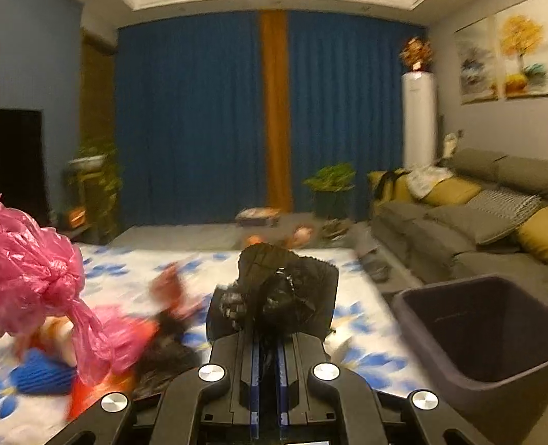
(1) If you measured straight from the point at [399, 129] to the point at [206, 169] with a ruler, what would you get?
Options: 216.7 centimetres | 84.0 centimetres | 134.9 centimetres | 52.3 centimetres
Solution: 216.7 centimetres
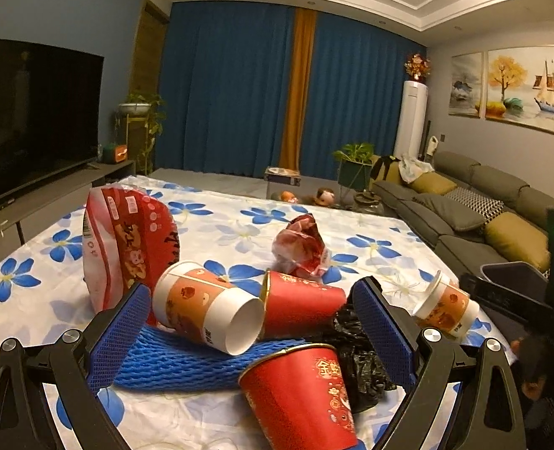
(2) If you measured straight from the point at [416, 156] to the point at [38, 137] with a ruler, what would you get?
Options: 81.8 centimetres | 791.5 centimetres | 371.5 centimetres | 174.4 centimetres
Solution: 371.5 centimetres
